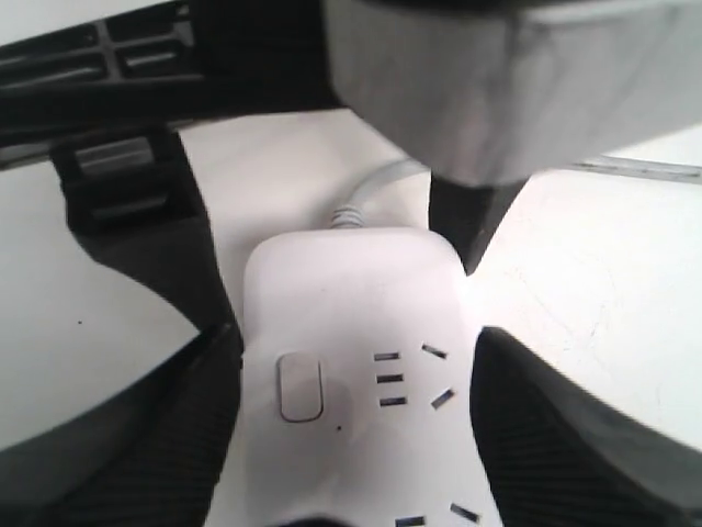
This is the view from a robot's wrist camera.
The range from the camera to point (x=229, y=404) is 111mm.
The image puts point (x=258, y=427) at a depth of 141mm.
The image puts point (x=226, y=393) at a depth of 109mm.
